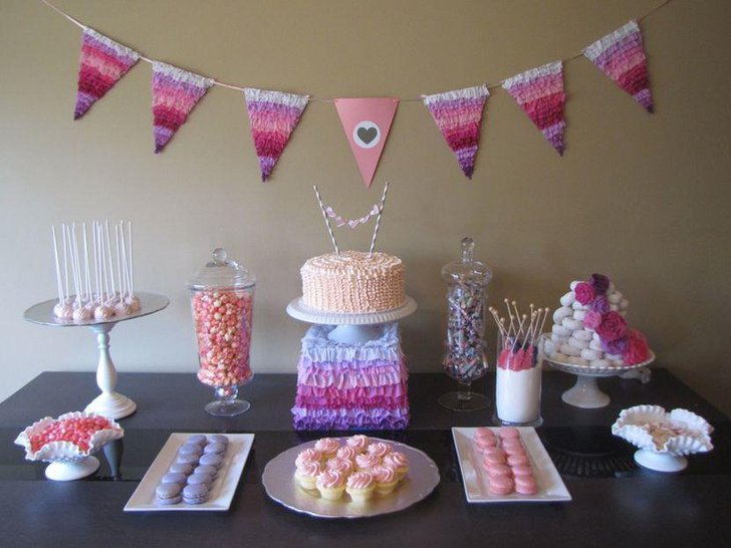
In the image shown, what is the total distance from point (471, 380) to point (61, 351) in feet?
3.75

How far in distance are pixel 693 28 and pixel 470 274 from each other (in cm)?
87

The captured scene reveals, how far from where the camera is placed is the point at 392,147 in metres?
1.64

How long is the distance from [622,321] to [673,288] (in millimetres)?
382

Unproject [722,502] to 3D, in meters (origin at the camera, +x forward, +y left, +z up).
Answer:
(1.09, -0.63, -0.40)

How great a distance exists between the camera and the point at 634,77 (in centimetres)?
159

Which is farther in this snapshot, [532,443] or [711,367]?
[711,367]

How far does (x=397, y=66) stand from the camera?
5.27 feet

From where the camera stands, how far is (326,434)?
1.35 meters

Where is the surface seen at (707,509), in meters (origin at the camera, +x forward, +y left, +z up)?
(1.07, -0.59, -0.41)

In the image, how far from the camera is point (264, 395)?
1.56m

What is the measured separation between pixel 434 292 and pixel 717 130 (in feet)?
2.83

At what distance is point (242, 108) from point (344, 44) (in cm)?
31

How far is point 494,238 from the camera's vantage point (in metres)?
1.67

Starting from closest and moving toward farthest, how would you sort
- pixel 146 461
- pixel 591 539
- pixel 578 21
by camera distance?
pixel 591 539 < pixel 146 461 < pixel 578 21

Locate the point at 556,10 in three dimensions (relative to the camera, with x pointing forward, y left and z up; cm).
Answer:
(158, -49, 67)

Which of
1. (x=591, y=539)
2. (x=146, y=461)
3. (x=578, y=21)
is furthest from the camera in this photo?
(x=578, y=21)

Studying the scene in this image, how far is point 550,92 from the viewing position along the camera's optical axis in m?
1.60

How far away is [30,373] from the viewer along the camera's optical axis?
1.76 metres

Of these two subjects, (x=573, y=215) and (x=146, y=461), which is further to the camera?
(x=573, y=215)

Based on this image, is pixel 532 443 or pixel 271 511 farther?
pixel 532 443

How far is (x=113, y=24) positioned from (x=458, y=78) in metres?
0.90

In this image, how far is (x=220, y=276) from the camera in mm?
1519
